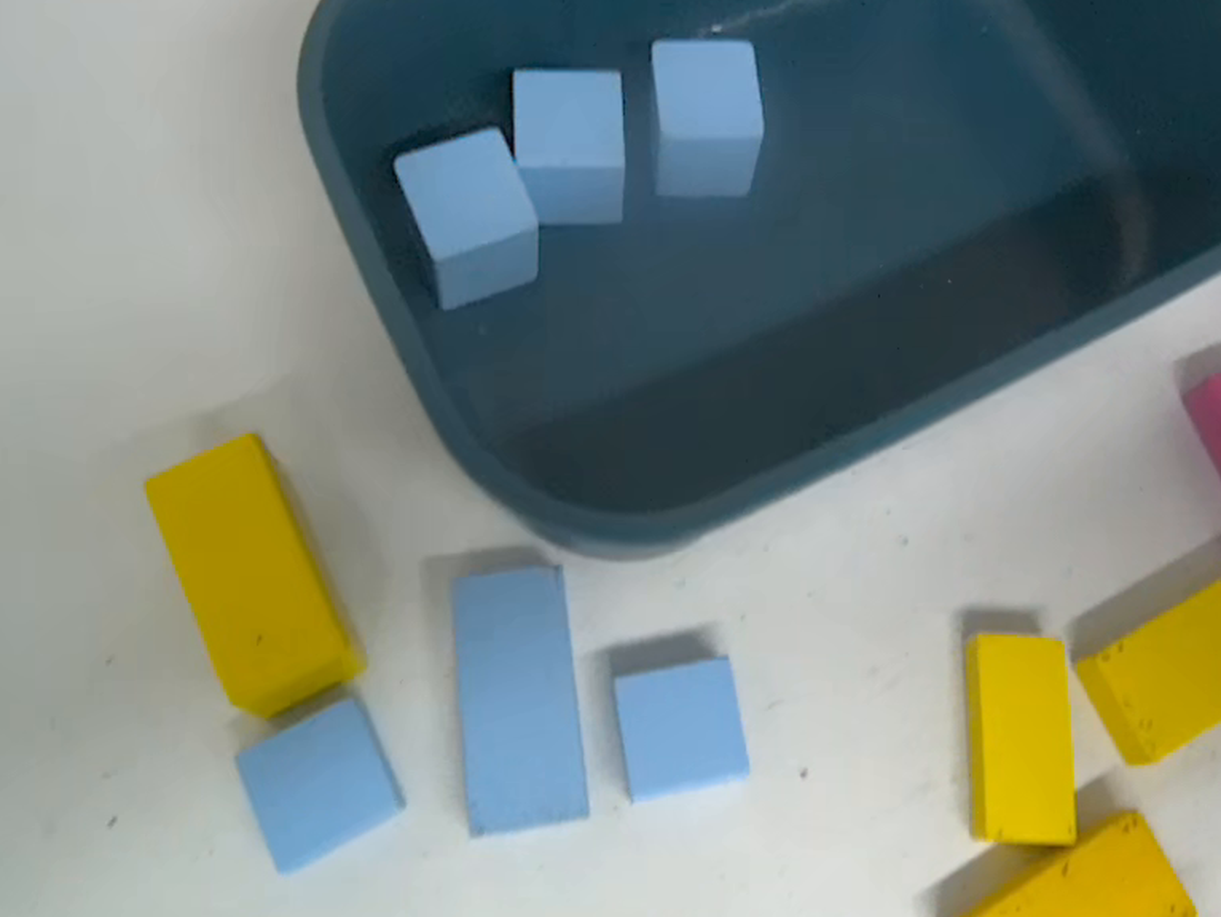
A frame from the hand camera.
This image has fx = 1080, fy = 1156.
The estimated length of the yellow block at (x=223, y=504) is 6.1 centimeters.
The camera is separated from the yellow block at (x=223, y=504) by 25.7 centimeters.
